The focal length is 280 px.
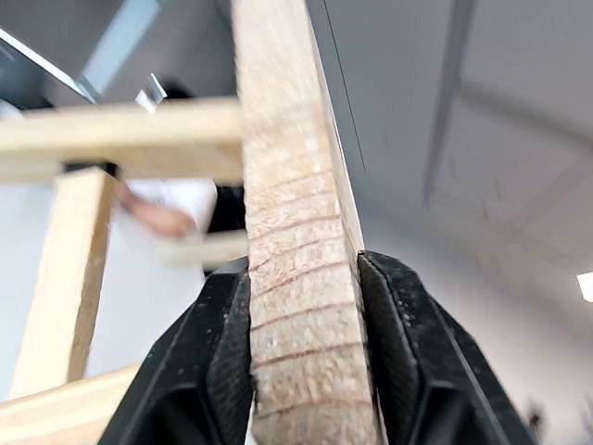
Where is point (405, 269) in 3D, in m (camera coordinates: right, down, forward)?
(0.025, 0.007, 0.071)

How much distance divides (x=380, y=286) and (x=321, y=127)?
5.2 centimetres

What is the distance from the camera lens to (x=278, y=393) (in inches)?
2.47

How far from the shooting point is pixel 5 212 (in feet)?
1.549

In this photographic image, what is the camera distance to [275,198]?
8.2cm

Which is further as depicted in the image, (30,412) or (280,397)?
(30,412)

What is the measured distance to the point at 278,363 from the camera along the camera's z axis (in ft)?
0.212

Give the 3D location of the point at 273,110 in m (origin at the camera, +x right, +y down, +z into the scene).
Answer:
(-0.011, -0.043, 0.093)

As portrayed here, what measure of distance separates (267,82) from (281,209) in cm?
4.9

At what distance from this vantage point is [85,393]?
8.9 centimetres

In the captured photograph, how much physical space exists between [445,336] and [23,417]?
13.0 cm

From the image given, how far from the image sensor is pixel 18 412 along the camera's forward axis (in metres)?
0.090

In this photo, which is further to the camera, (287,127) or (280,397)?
(287,127)

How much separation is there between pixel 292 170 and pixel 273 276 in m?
0.033

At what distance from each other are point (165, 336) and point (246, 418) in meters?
0.026

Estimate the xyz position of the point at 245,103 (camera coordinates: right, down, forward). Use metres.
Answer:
(-0.021, -0.047, 0.097)

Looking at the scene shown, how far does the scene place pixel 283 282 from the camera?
0.072m

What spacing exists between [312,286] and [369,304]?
0.61 inches

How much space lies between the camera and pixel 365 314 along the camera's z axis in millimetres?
73

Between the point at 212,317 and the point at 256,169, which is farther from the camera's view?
the point at 256,169

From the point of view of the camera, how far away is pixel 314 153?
3.33 inches
